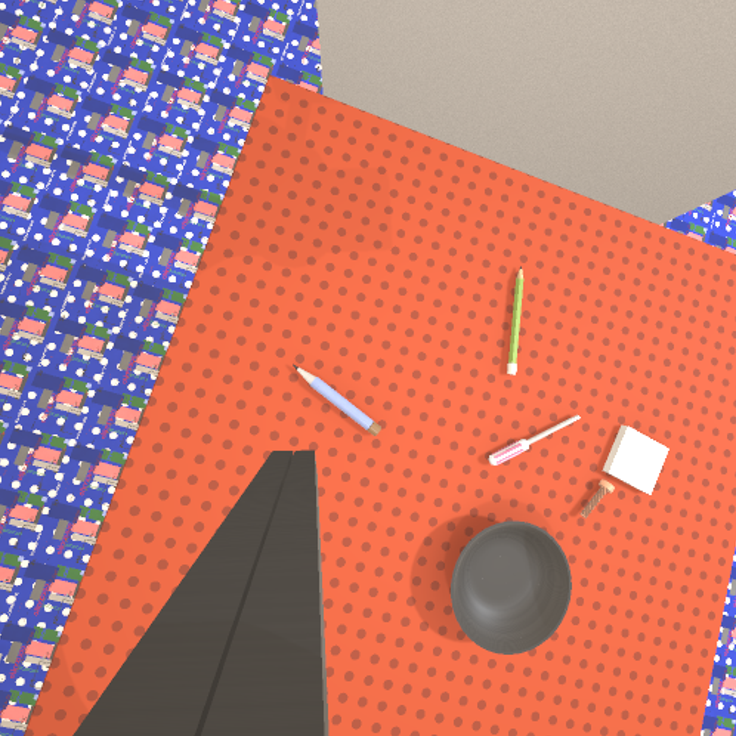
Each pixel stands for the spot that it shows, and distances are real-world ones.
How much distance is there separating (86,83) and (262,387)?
1699 millimetres

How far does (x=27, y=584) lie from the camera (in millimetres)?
1257

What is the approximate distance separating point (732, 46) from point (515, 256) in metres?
0.35

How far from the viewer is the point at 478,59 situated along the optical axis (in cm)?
47.3

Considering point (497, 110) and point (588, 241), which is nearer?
point (588, 241)

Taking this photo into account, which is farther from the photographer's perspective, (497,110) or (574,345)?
(497,110)

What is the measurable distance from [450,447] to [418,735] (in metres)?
0.31

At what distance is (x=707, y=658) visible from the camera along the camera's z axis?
0.42 meters

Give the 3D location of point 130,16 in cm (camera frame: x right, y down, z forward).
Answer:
(-91.3, -136.5, 129.0)

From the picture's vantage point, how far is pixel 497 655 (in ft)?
1.31

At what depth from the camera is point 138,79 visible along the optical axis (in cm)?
129.0

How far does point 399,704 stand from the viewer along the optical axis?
1.285 ft

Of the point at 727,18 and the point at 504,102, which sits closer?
the point at 727,18

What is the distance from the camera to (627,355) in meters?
0.42

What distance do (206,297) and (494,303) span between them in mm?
332

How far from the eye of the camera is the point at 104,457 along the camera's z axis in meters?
1.28

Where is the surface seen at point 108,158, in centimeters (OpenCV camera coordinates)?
(-96.5, -79.0, 128.2)
